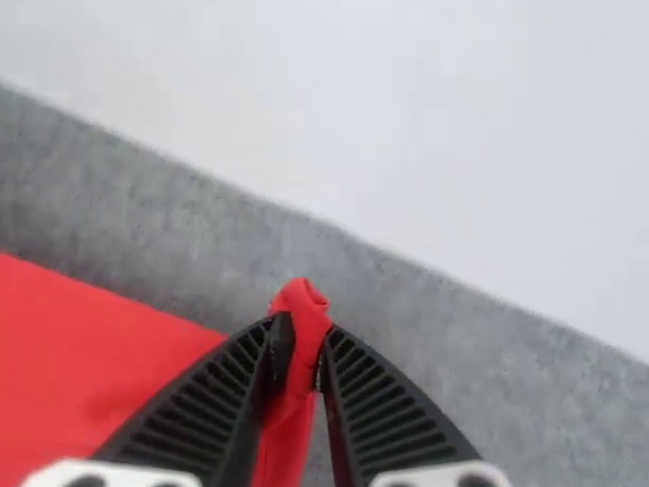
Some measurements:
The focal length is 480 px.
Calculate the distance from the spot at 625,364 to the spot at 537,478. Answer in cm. Approximately 14.0 cm.
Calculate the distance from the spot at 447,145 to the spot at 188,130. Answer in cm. Approximately 14.7 cm.
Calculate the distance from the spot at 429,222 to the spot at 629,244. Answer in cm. Approximately 12.1 cm.
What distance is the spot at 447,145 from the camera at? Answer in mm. Approximately 258 mm.
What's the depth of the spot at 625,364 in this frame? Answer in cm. Approximately 36.2 cm.
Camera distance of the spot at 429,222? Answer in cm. Approximately 30.6 cm.
